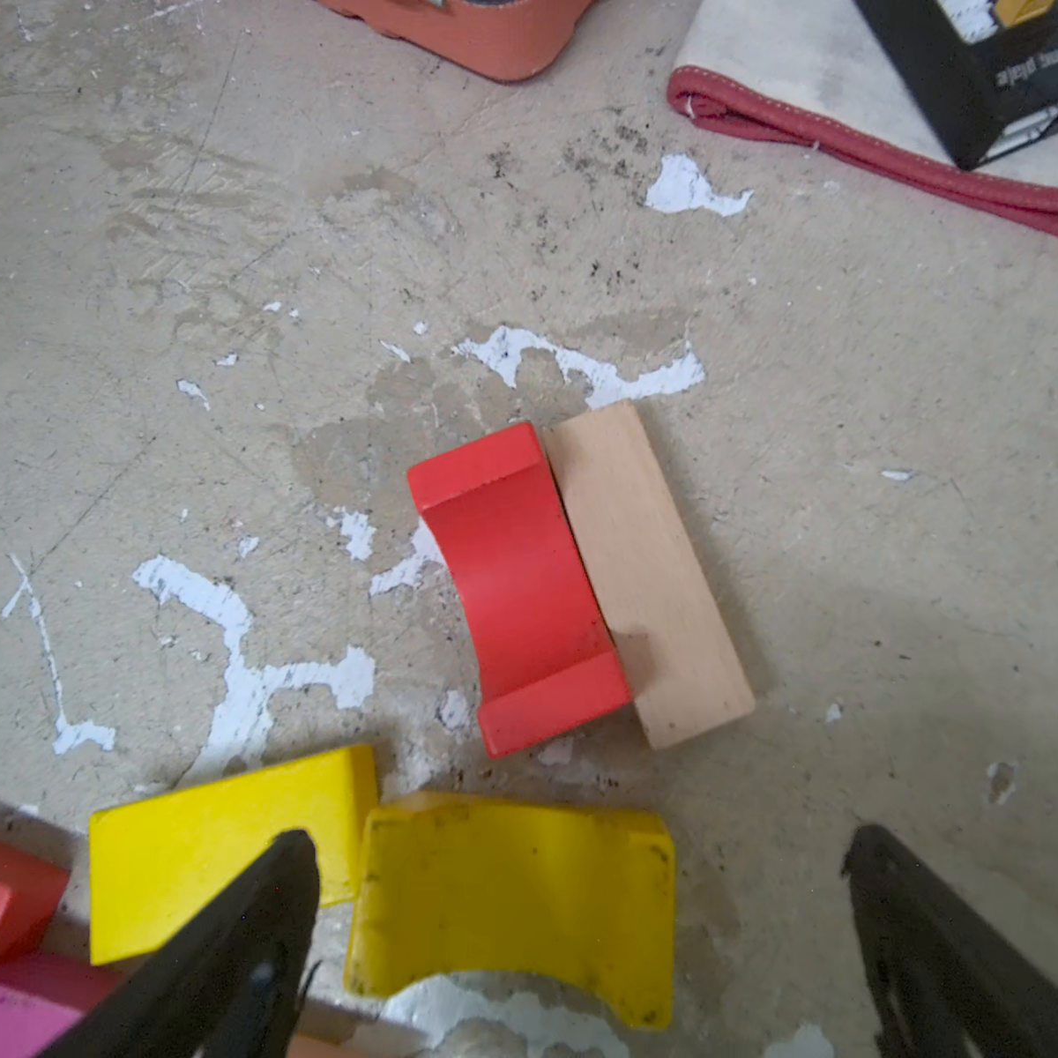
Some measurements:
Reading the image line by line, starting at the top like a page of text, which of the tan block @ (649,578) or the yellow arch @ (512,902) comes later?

the yellow arch

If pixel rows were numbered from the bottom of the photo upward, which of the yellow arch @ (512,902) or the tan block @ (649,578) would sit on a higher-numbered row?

the tan block

